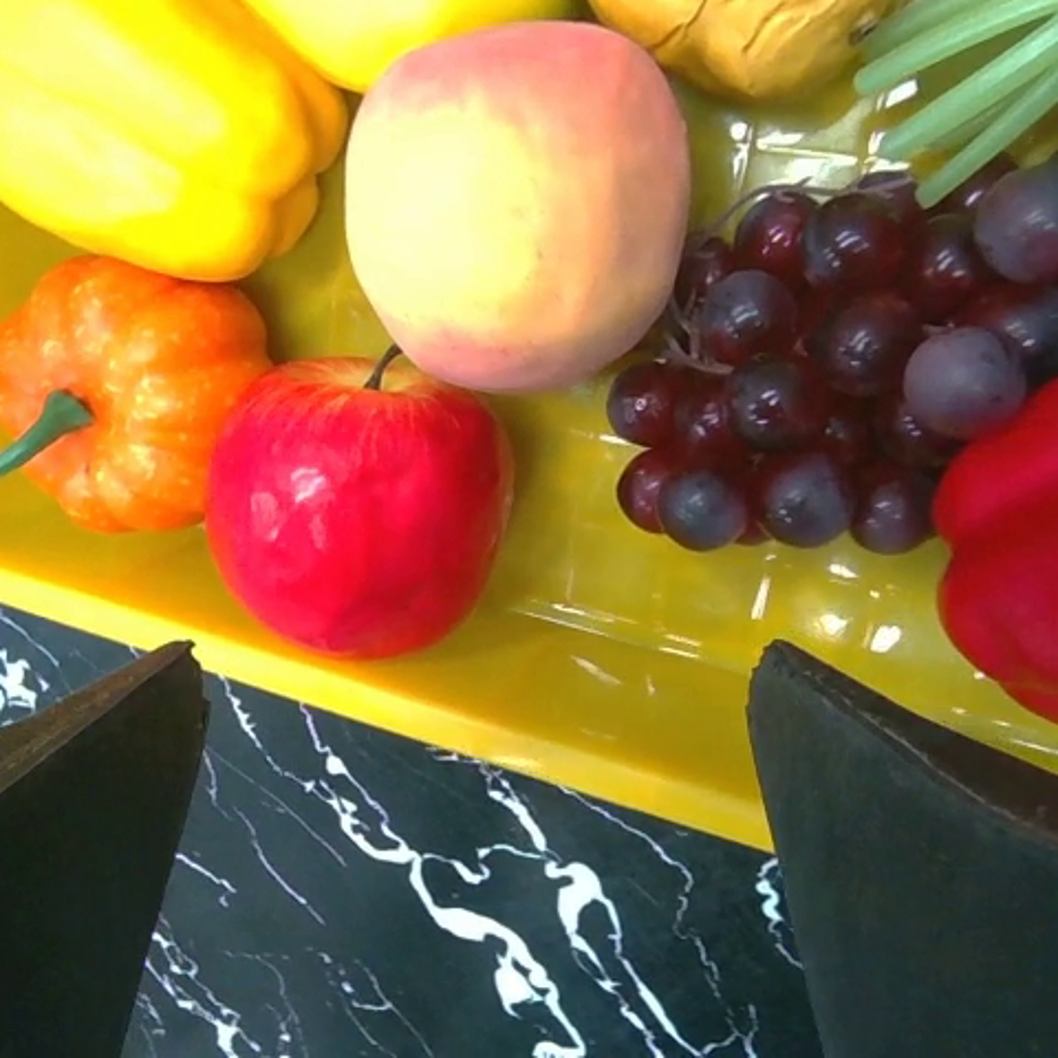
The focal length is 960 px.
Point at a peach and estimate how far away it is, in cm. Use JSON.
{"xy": [523, 199], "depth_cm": 17.3}
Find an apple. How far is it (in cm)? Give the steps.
Pixel: (355, 497)
Edge pixels: (212, 454), (496, 549)
Span in the image = sqrt((496 - 212)^2 + (549 - 454)^2) = 299 px
Actual span ≈ 7.2 cm
Depth = focal length * actual span / span in the image = 960 * 7.2 / 299 = 23.1 cm
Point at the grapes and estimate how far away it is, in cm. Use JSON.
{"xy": [854, 331], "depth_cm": 18.3}
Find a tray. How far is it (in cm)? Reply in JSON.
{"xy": [587, 706], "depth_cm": 24.0}
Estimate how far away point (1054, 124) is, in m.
0.185
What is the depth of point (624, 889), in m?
0.301
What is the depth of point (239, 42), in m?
0.219
